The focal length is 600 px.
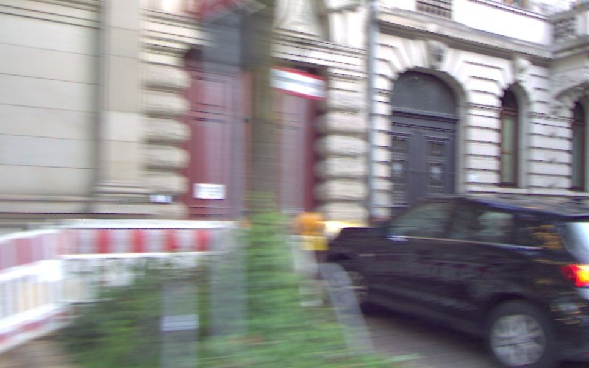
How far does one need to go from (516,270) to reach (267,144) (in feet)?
9.21

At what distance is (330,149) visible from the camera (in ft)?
36.3

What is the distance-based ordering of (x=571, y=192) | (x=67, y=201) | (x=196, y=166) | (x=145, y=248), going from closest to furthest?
(x=145, y=248)
(x=67, y=201)
(x=196, y=166)
(x=571, y=192)

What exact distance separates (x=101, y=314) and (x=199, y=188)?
4423 mm

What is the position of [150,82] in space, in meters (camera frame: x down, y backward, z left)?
(-1.50, -9.25, 2.21)

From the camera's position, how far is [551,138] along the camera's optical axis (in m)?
14.8

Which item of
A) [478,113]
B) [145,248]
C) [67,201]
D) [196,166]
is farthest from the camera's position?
[478,113]

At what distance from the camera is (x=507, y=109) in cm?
1456

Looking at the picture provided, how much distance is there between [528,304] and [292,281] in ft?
7.25

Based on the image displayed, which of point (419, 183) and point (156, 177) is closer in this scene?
point (156, 177)

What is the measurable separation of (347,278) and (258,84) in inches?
163

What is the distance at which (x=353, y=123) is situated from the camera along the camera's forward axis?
11.3m

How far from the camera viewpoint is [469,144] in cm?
1330

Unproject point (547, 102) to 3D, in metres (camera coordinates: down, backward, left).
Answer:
(-1.83, -14.41, -5.94)

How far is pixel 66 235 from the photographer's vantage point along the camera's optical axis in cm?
612

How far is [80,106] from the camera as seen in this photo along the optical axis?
880 cm

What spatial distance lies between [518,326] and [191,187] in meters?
6.07

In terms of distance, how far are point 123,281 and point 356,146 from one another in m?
6.33

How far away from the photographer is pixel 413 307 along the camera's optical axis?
264 inches

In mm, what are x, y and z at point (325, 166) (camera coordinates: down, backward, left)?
(-300, -11037, -558)

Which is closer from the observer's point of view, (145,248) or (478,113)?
(145,248)

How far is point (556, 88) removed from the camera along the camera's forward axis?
1411 cm
